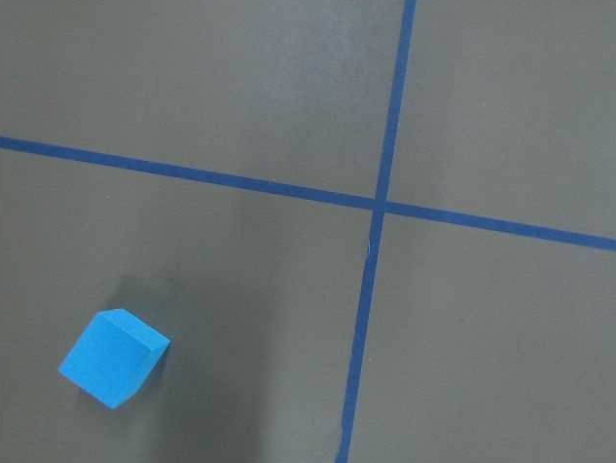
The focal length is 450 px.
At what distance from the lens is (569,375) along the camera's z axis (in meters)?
0.38

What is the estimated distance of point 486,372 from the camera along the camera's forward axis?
0.38 meters

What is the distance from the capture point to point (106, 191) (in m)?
0.39

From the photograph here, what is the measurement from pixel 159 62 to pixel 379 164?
0.710ft

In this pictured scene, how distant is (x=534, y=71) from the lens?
40.8 cm

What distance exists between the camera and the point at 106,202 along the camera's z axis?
15.27 inches

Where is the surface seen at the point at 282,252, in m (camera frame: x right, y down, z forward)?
(-0.022, 0.018, 0.387)

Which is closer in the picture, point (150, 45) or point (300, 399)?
point (300, 399)

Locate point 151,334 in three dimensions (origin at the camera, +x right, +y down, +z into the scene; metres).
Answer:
(-0.121, 0.080, 0.346)

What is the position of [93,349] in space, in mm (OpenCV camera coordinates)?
(-148, 81, 309)

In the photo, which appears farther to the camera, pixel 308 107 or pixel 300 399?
pixel 308 107

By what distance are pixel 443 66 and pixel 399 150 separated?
88 millimetres

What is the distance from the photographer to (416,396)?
37.8cm

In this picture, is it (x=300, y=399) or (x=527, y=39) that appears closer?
(x=300, y=399)

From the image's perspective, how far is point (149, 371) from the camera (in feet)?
1.12

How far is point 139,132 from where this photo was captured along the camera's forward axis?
39.4 cm

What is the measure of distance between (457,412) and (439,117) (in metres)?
0.26

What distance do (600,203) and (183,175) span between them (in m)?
0.37

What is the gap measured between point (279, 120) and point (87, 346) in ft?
0.78

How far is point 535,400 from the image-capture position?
37.9 centimetres

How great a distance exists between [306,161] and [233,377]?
19.5 centimetres
